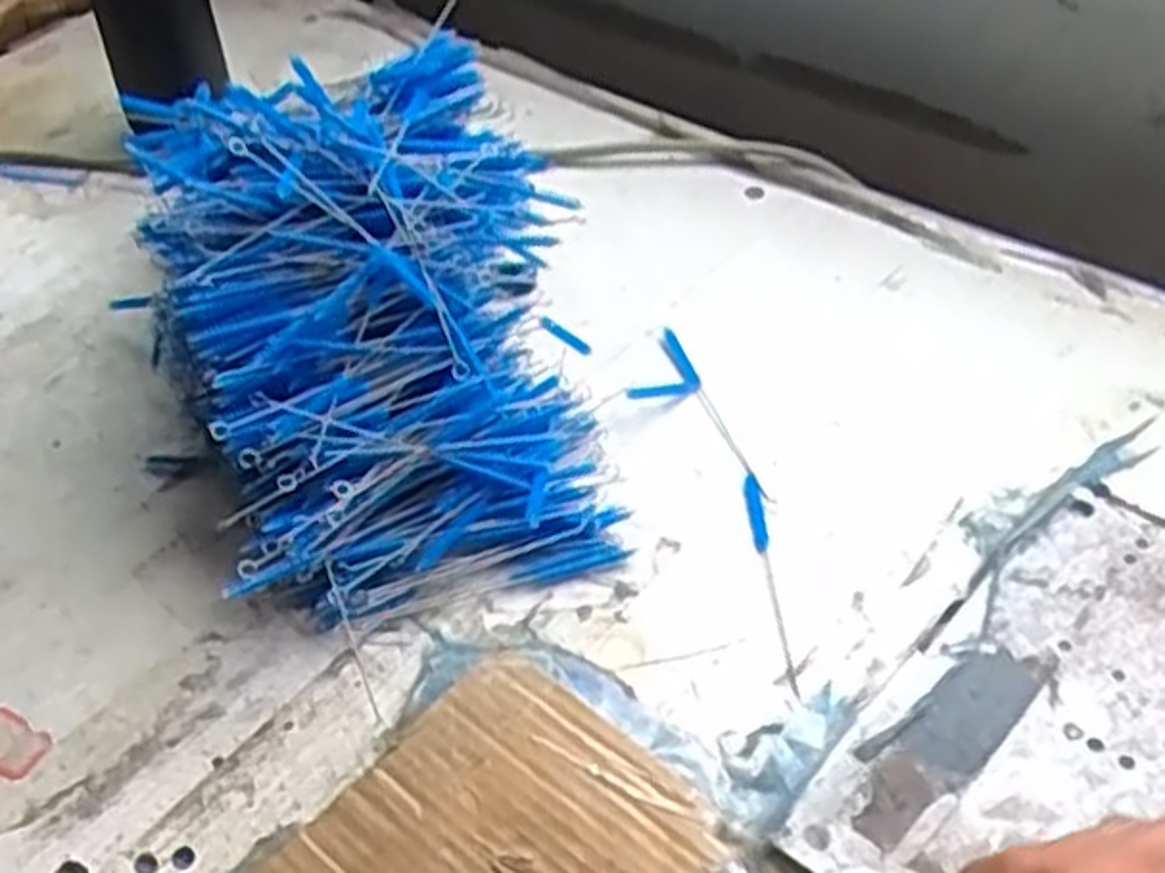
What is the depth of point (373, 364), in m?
0.50
